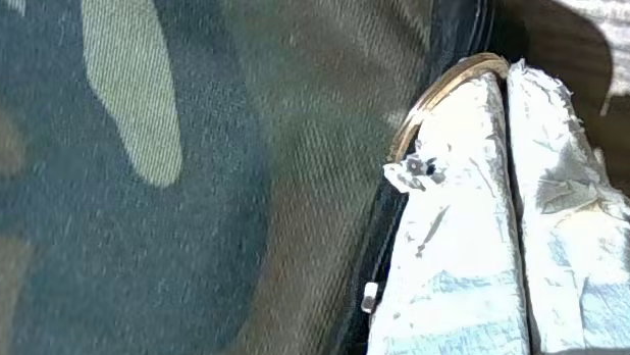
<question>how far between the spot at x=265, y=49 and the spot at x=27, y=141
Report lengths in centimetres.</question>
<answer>6.4</answer>
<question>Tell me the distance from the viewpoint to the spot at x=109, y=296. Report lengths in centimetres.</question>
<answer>16.7</answer>
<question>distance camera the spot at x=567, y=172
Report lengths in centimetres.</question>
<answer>8.4</answer>
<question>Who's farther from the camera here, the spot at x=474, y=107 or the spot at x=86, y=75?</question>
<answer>spot at x=86, y=75</answer>
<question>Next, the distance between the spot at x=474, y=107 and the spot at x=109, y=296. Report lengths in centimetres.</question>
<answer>10.6</answer>
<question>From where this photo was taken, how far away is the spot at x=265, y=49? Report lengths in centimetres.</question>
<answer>13.9</answer>
